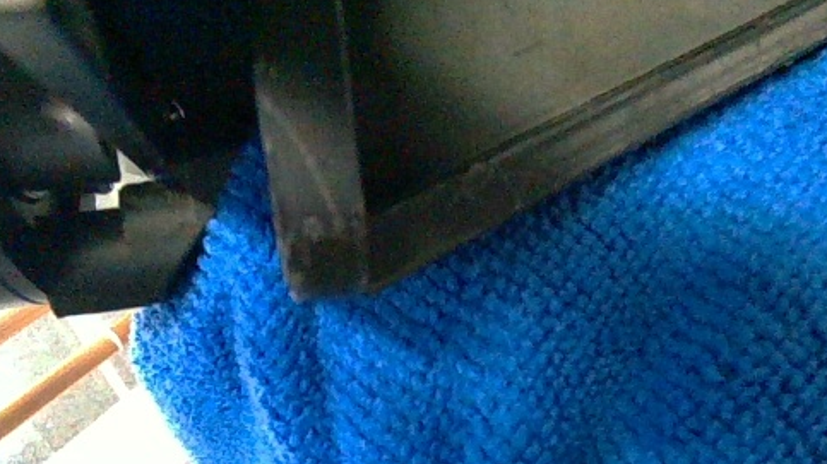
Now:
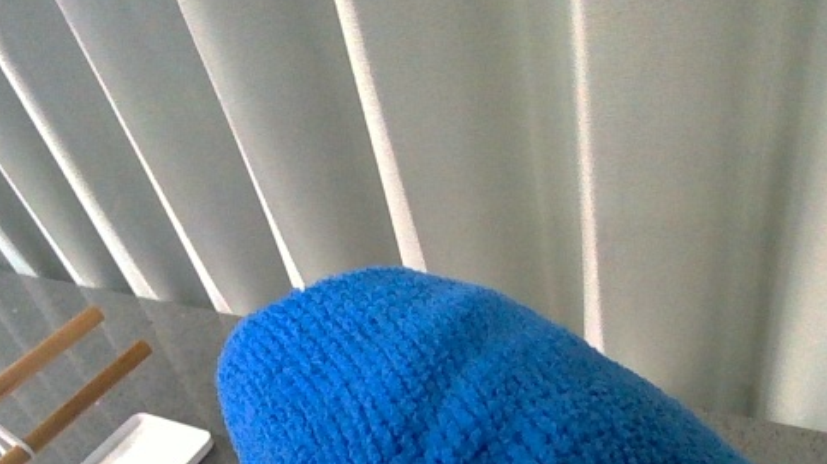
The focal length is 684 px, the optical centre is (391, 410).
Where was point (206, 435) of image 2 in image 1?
hidden
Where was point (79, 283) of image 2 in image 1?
hidden
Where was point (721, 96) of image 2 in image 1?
out of view
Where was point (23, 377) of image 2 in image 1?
hidden
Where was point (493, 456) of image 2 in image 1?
moved
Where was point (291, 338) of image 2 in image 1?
moved
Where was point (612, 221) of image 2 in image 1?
out of view
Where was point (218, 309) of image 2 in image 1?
hidden
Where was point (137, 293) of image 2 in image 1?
hidden
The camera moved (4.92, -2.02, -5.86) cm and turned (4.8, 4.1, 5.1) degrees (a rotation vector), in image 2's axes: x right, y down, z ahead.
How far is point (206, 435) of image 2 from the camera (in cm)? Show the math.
Match in image 1: hidden, so can't triangulate
Estimated depth ≈ 62.1 cm
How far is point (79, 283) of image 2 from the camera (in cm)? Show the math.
Match in image 1: hidden, so can't triangulate
Estimated depth ≈ 95.8 cm
